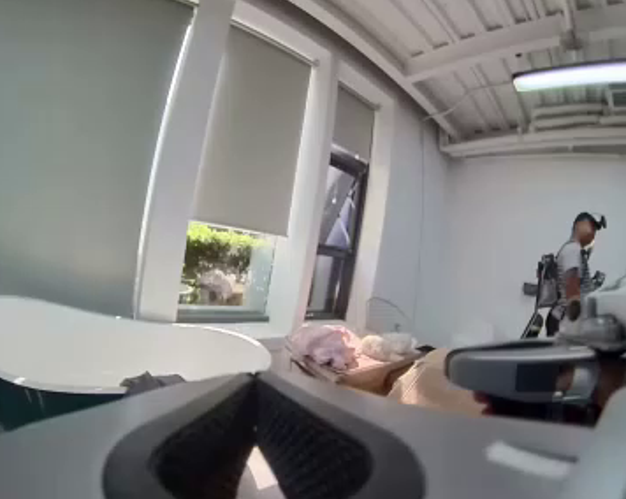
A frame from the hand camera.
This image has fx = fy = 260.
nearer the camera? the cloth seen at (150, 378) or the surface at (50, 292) cloth seen at (150, 378)
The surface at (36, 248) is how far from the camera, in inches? 32.8
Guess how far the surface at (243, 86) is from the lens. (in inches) 59.4
